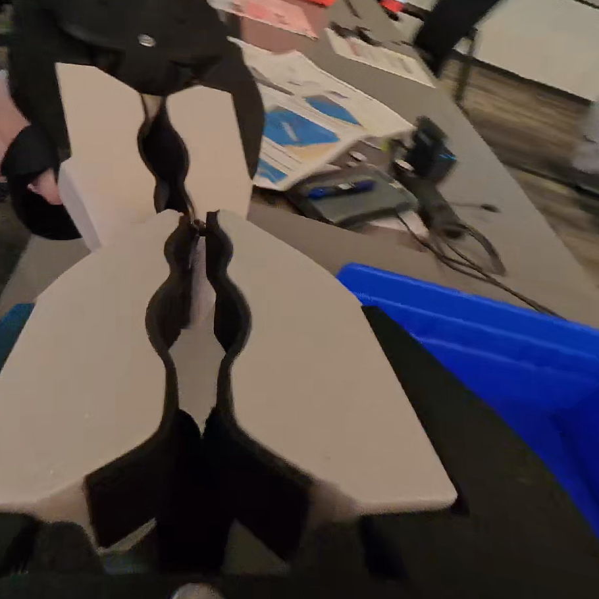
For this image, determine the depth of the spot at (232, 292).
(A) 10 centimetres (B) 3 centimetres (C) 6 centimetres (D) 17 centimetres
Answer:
A
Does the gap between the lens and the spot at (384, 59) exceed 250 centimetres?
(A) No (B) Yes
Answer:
A
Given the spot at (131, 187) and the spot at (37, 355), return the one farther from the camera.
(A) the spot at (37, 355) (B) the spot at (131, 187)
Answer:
B
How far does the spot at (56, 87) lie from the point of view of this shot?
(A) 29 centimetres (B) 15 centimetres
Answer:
B
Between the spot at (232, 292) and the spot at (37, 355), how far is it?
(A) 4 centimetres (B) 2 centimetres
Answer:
A
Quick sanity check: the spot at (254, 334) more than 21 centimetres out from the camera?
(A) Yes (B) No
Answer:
B
